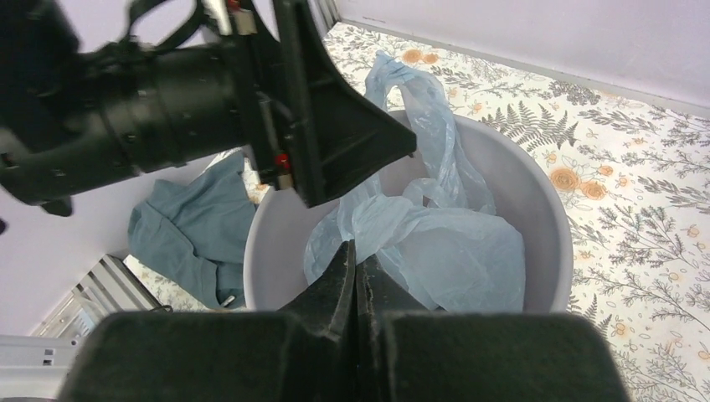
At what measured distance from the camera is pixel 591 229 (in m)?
0.489

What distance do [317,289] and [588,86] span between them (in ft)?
2.194

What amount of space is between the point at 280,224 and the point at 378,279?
0.243m

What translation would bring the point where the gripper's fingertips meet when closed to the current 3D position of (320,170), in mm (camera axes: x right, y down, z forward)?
(-18, -36, 31)

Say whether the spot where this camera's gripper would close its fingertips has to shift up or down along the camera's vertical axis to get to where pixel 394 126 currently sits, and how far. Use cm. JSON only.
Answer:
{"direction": "up", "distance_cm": 6.3}

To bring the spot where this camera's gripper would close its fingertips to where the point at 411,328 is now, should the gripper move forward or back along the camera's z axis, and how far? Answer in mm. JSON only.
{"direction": "back", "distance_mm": 117}

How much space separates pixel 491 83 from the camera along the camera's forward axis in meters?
0.648

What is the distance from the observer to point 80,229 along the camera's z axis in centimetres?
65.2

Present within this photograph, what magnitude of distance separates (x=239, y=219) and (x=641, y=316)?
1.944 ft

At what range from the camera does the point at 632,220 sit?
47.9 cm

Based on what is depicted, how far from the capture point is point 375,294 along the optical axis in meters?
0.089

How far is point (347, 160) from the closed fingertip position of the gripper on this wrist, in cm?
6.7

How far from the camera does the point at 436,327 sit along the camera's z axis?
0.033 m

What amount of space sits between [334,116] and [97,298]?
0.706m

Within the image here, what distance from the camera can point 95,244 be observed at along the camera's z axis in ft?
2.259

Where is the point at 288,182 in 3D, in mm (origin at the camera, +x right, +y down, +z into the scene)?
(-38, -12, 196)

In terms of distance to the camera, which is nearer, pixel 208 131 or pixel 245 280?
pixel 208 131

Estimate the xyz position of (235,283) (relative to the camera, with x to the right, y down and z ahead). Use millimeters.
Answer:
(-195, 124, 574)

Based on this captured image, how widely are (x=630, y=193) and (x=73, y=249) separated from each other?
920 millimetres

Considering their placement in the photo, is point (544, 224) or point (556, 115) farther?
point (556, 115)

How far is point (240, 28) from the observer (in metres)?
0.154

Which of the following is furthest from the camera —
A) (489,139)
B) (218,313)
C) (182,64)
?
(489,139)

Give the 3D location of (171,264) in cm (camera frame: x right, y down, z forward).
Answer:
(-32.4, 10.2, 62.3)

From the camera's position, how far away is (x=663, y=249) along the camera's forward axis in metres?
0.454

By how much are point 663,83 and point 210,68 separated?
658mm

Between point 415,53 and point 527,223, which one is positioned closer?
point 527,223

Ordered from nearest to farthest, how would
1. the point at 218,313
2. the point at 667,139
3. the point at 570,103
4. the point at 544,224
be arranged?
the point at 218,313 → the point at 544,224 → the point at 667,139 → the point at 570,103
